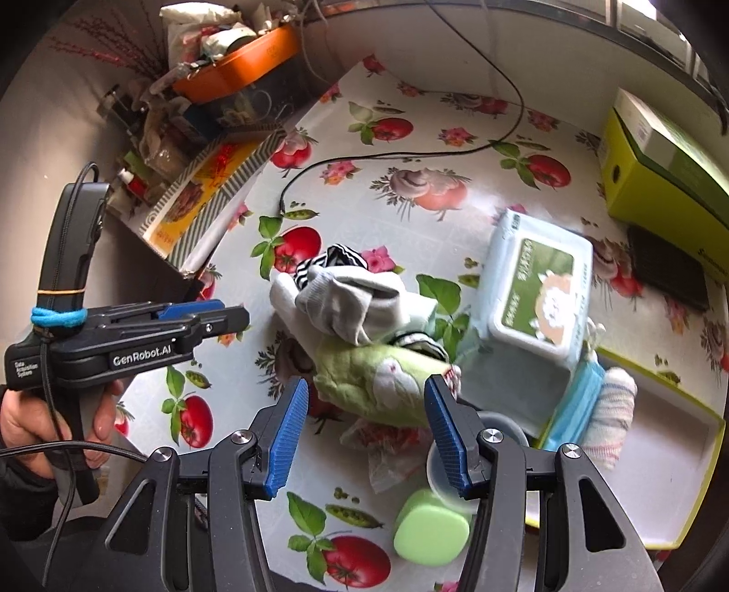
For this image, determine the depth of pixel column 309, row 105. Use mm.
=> 507 millimeters.
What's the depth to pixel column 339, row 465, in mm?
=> 229 millimeters.
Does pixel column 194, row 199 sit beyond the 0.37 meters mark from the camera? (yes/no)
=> Yes.
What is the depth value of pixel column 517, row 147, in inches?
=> 12.2 inches.
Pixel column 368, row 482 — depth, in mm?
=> 217 millimeters.
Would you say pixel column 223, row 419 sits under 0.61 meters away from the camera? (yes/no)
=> Yes.
